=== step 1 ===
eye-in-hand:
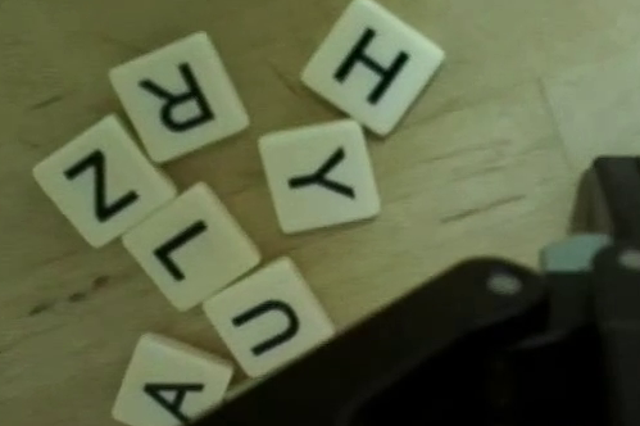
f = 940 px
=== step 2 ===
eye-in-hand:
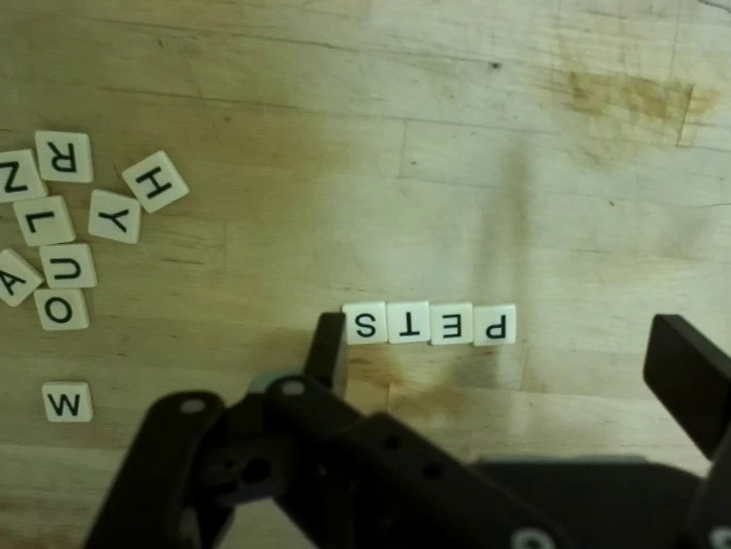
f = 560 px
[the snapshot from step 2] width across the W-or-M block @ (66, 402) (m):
0.020
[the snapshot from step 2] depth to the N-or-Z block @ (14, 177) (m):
0.215
